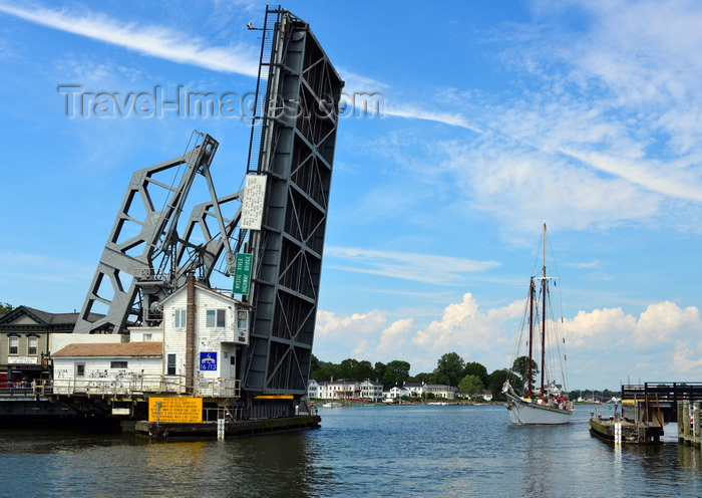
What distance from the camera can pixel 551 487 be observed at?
28453 millimetres

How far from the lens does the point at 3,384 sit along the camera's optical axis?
55375 mm

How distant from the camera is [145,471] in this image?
29.3 m

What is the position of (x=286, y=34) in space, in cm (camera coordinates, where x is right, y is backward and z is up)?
(-384, -4750, 1272)

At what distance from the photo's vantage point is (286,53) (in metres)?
47.8

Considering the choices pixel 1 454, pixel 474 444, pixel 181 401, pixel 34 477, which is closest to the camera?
pixel 34 477

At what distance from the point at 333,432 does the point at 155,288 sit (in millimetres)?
18159

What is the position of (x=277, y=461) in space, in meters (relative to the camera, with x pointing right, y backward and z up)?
(-3.13, -34.00, -9.02)

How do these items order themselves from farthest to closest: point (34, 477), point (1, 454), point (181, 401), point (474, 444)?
point (474, 444) → point (181, 401) → point (1, 454) → point (34, 477)

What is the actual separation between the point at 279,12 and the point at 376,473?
2808 cm

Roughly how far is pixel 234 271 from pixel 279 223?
4.83m

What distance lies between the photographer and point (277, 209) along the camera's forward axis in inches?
1864

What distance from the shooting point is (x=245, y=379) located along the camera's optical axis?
46.1 metres

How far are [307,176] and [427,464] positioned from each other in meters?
22.2

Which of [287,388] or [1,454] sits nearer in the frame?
[1,454]

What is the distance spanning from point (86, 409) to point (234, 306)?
1378 cm

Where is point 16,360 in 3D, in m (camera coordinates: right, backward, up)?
(-25.96, -62.06, -8.68)

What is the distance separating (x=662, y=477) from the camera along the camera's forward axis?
30.5 m

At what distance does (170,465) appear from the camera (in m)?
31.0

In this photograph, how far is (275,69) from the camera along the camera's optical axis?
154 ft

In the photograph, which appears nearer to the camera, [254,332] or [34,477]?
[34,477]

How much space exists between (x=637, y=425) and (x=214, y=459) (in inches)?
994

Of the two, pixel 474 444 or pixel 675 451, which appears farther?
pixel 474 444
